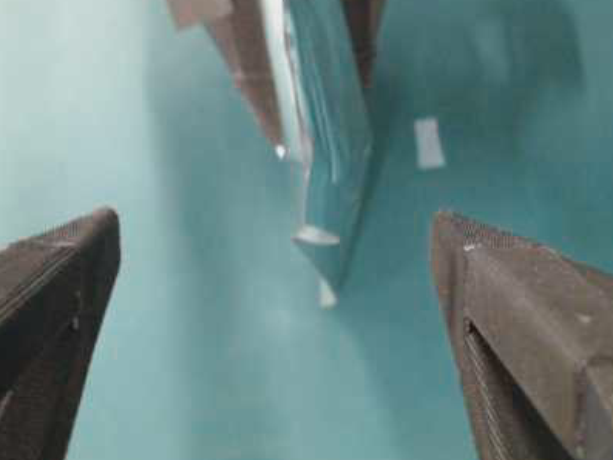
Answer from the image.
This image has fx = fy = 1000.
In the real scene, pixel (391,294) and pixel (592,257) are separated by 7 cm, point to point.
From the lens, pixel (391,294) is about 36 cm away.
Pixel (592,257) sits 37 cm from the camera.
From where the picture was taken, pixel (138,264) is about 36 cm away.
